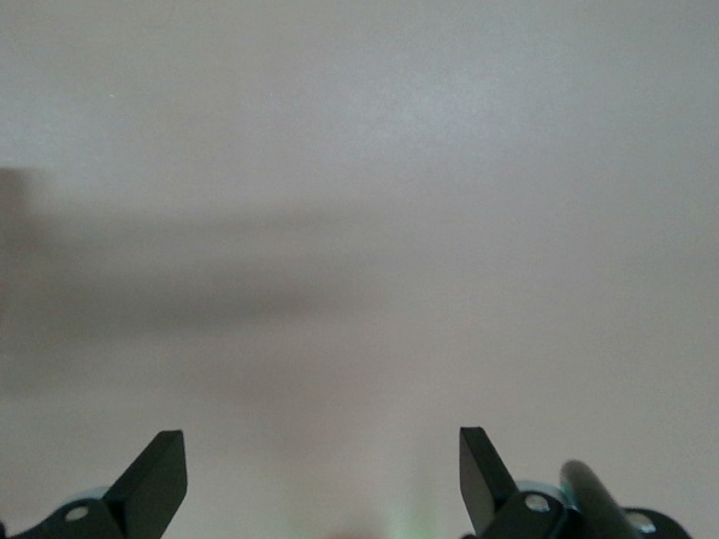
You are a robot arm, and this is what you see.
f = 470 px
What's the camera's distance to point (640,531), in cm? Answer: around 9.3 cm
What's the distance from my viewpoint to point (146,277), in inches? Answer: around 23.6 in
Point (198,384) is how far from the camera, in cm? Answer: around 63.8 cm
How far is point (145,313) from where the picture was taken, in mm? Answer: around 613 mm
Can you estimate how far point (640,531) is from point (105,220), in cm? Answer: around 62.9 cm
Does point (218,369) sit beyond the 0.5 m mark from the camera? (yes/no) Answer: yes
